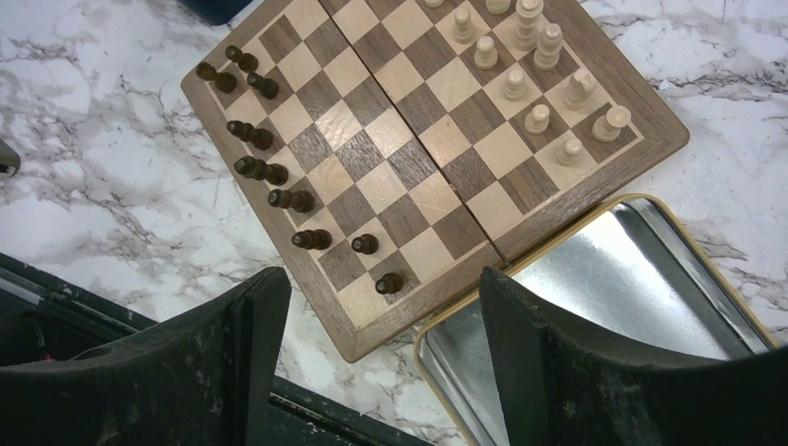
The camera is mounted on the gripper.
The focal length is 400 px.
### What about the board at (409, 150), within 380mm of the jaw tips?
Yes

